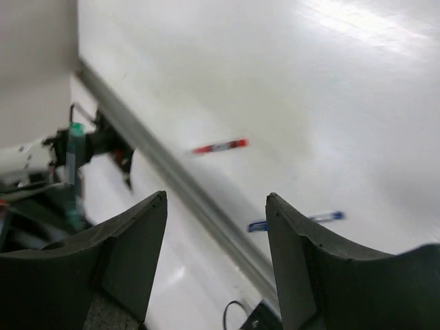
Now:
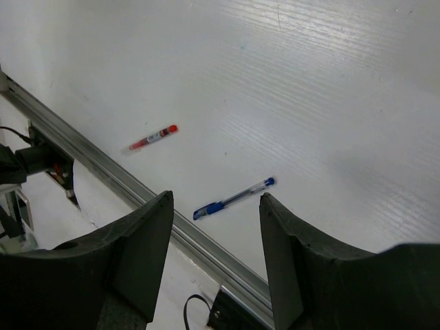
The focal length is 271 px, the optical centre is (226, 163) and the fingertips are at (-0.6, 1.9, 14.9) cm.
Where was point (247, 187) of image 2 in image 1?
[312, 214]
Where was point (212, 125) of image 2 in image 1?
[286, 148]
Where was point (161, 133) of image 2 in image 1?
[230, 145]
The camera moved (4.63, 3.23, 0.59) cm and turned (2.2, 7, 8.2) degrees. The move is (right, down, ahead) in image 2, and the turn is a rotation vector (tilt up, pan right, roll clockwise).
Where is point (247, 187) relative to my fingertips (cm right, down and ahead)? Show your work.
Match in image 1: (312, 214)
Lens distortion: small
With the camera's turn undone = (312, 214) rotated by (-2.2, -7, -8.2) degrees = (284, 213)
Parallax in x = 284 - 247 = 37 px
Pixels from centre = 284 - 226 = 58 px
Depth = (focal length · move right - pixels from centre · move ahead) / parallax = (271 · 4.63 - 58 · 0.59) / 37 = (1254.73 - 34.22) / 37 = 1220.51 / 37 = 33.0 cm
Right of the camera = (x - centre x) · depth / focal length = (247 - 226) · 33.0 / 271 = 2.6 cm
Down from the camera = (y - centre y) · depth / focal length = (187 - 163) · 33.0 / 271 = 2.9 cm
From the fingertips = (right, down, depth) - fingertips = (2.6, 2.9, 33.0) - (-0.6, 1.9, 14.9) = (3.2, 1.0, 18.1) cm
Between the fingers? no
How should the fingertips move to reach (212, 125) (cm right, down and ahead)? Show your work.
Match in image 1: (286, 148)
Lens distortion: small
With the camera's turn undone = (286, 148) rotated by (-2.2, -7, -8.2) degrees = (250, 153)
Parallax in x = 250 - 212 = 38 px
Pixels from centre = 250 - 226 = 24 px
Depth = (focal length · move right - pixels from centre · move ahead) / parallax = (271 · 4.63 - 24 · 0.59) / 38 = (1254.73 - 14.16) / 38 = 1240.57 / 38 = 32.6 cm
Right of the camera = (x - centre x) · depth / focal length = (212 - 226) · 32.6 / 271 = -1.7 cm
Down from the camera = (y - centre y) · depth / focal length = (125 - 163) · 32.6 / 271 = -4.6 cm
From the fingertips = (right, down, depth) - fingertips = (-1.7, -4.6, 32.6) - (-0.6, 1.9, 14.9) = (-1.1, -6.5, 17.7) cm
Between the fingers? no
